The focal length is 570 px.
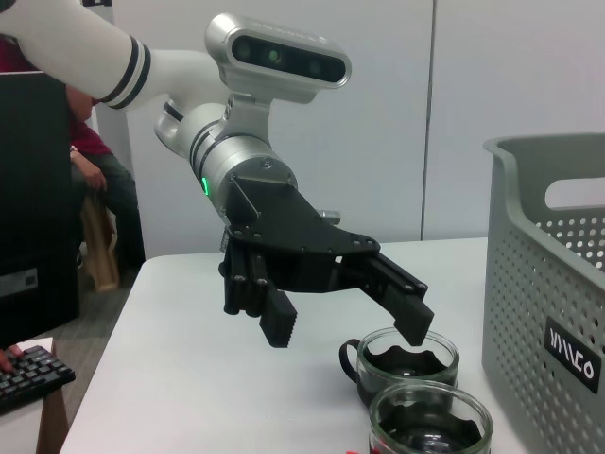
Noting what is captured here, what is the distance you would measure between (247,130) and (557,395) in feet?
0.91

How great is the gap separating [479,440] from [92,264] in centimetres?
230.1

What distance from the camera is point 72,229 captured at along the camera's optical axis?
78.5cm

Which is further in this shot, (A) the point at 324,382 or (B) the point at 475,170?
(B) the point at 475,170

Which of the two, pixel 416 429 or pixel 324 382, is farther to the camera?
pixel 324 382

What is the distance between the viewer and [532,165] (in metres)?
0.47

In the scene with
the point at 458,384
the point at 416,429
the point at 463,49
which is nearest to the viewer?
the point at 416,429

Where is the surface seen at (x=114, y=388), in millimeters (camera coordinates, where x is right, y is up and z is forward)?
(-160, -130, 477)

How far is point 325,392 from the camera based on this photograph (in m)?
0.46

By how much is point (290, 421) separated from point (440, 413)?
0.361 feet

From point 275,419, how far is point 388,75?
0.47 meters

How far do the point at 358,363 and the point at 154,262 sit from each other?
382 mm

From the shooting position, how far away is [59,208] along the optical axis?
75.6cm

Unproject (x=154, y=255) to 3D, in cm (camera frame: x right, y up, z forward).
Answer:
(-22.0, -3.6, 81.9)

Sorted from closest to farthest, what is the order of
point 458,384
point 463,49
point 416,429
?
1. point 416,429
2. point 458,384
3. point 463,49

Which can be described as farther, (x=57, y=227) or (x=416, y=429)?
(x=57, y=227)

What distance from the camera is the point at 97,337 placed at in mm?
2045

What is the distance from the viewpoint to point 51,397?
81.2 centimetres

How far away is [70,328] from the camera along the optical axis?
83.27 inches

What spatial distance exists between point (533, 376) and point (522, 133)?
472mm

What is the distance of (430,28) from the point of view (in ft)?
2.36

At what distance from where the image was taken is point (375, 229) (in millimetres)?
807

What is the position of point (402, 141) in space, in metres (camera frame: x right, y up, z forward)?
(0.125, 0.119, 0.765)
